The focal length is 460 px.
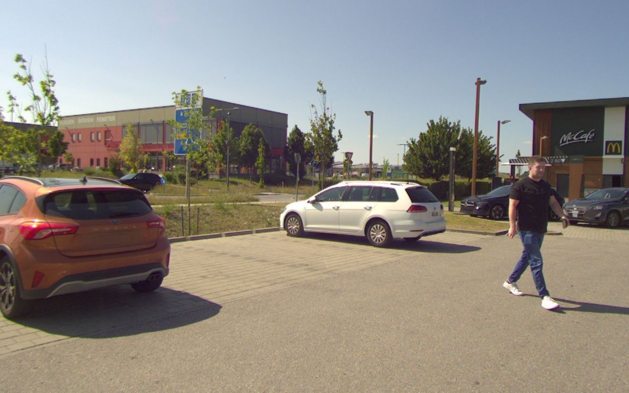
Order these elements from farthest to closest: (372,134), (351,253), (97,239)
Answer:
(372,134) → (351,253) → (97,239)

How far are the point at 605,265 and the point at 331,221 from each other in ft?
18.7

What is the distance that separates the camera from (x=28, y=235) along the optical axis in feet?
15.3

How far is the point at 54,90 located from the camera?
1282 cm

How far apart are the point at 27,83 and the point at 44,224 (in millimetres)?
10273

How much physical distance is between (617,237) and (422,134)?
25731 millimetres

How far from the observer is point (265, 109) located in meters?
76.8

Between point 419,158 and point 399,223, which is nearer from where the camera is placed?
point 399,223

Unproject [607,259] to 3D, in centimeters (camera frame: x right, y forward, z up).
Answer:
(561, 908, -117)

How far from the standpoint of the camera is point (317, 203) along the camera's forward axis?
38.8 feet

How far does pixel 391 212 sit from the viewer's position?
10486 millimetres

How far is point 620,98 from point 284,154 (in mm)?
44849

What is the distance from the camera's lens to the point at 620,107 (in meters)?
44.7

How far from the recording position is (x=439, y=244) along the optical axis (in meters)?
11.1

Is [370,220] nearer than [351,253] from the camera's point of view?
No

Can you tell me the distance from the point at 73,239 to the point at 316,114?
62.9 feet

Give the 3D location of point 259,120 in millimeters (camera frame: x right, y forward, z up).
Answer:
(-9125, 75592, 12091)

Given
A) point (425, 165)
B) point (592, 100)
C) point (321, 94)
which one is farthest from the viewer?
point (592, 100)

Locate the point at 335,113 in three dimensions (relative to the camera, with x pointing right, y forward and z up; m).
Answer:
(1.03, 22.98, 4.02)

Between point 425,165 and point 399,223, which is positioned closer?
point 399,223

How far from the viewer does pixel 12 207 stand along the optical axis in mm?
5175

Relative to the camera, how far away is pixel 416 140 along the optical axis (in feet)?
127

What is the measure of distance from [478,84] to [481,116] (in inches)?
54.6
